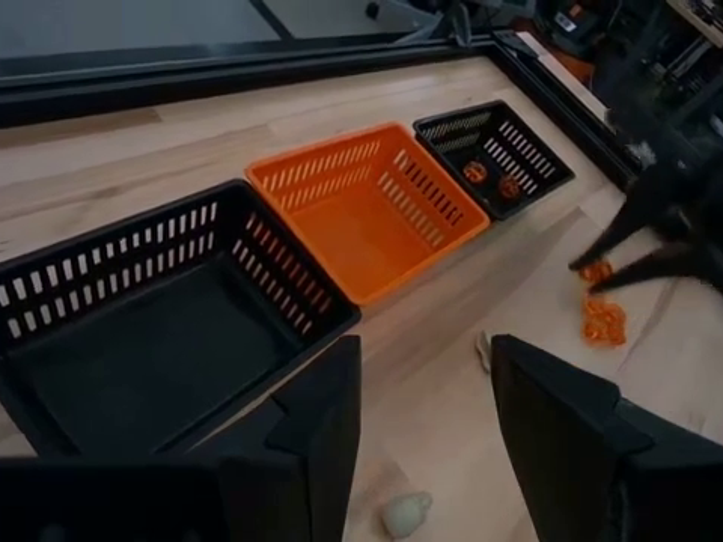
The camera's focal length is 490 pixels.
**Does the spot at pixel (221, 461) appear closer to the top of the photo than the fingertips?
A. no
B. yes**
A

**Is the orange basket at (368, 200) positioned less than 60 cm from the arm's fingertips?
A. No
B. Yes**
B

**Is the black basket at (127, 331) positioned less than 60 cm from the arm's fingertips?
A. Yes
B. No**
A

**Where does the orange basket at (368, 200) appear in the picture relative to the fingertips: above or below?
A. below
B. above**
B

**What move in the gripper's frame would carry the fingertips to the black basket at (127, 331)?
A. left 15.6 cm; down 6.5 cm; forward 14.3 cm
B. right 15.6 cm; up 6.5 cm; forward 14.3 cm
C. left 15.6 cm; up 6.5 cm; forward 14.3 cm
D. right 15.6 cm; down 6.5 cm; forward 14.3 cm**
A

